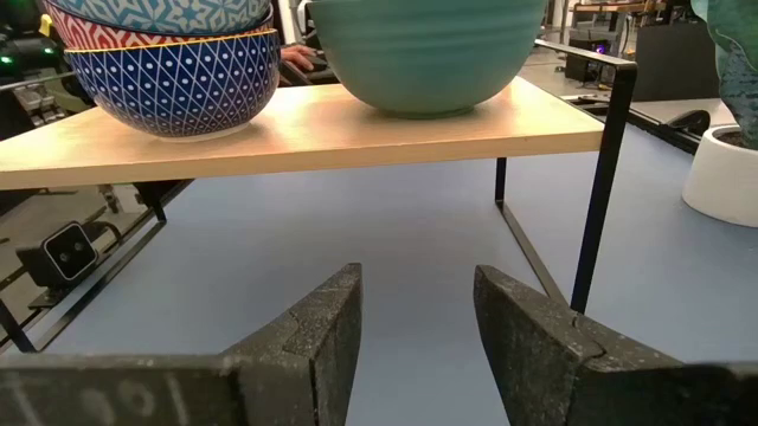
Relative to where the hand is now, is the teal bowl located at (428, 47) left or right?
right
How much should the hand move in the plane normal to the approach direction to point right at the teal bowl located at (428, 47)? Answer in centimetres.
right 1.6 centimetres and up 6.8 centimetres
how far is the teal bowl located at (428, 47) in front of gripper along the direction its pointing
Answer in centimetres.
13.9 centimetres
